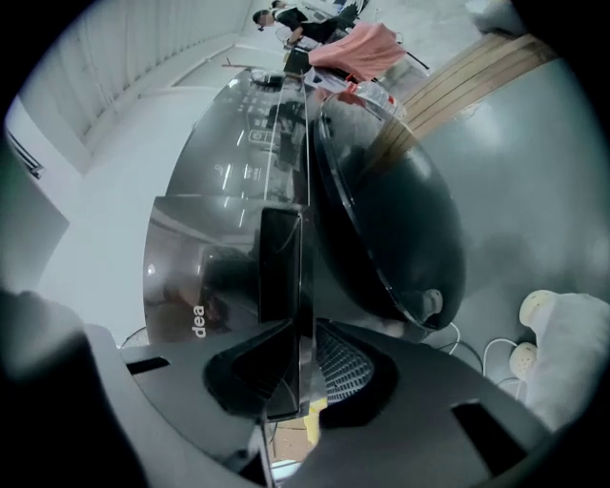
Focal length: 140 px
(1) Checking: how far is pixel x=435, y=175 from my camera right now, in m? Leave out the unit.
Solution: 0.357
